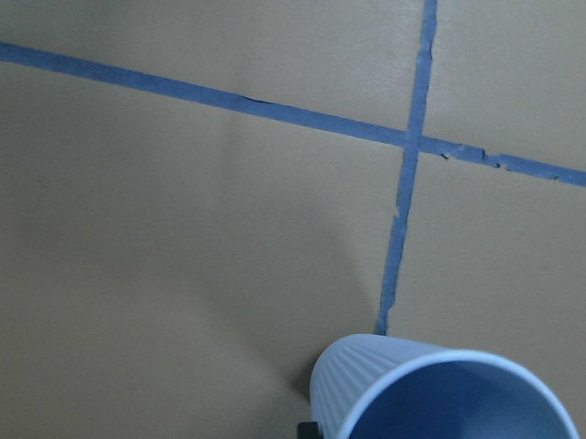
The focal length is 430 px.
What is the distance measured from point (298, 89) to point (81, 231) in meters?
0.144

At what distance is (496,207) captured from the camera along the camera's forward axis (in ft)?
0.859

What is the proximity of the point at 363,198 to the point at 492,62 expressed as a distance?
12.2 cm

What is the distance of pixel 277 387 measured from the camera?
0.236 meters

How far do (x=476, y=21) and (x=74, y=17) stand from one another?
23.9 centimetres

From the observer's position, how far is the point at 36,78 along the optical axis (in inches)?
8.95

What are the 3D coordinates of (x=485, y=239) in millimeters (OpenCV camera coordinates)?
(117, 10, 259)

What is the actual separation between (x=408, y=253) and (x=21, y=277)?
0.694ft

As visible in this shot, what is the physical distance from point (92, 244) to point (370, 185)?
0.158m

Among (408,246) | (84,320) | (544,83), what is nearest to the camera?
(84,320)

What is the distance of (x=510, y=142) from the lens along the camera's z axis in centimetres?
26.6

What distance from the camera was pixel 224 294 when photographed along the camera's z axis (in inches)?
9.24

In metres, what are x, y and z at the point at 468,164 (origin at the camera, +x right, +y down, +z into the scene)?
(0.107, -0.035, 0.261)

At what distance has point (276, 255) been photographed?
240 millimetres

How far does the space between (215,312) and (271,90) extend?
130mm

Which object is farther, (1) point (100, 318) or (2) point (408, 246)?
(2) point (408, 246)

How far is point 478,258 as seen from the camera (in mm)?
258

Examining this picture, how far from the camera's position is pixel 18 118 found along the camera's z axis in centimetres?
22.5

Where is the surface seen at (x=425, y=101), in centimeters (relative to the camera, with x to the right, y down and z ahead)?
(8.0, -7.4, 26.0)

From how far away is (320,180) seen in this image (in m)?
0.247

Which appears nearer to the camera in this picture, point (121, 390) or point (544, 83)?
point (121, 390)

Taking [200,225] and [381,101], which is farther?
[381,101]

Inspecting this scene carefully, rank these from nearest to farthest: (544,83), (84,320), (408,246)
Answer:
(84,320)
(408,246)
(544,83)
